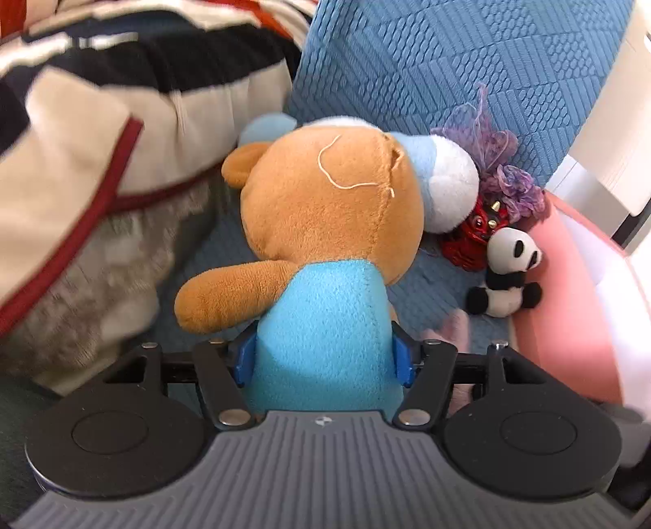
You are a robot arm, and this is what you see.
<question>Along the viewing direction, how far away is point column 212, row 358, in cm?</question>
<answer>The camera is 9.1cm from point column 212, row 358.</answer>
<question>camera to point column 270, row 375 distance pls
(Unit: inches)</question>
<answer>Roughly 4.4in.</answer>
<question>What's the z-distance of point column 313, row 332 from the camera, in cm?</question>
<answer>11.5cm from the camera.</answer>
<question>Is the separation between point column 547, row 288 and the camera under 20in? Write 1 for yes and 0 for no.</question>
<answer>1</answer>
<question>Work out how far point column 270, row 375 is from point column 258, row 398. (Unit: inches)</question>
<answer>roughly 0.4in</answer>
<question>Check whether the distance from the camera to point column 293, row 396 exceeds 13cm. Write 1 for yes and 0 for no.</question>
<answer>0</answer>
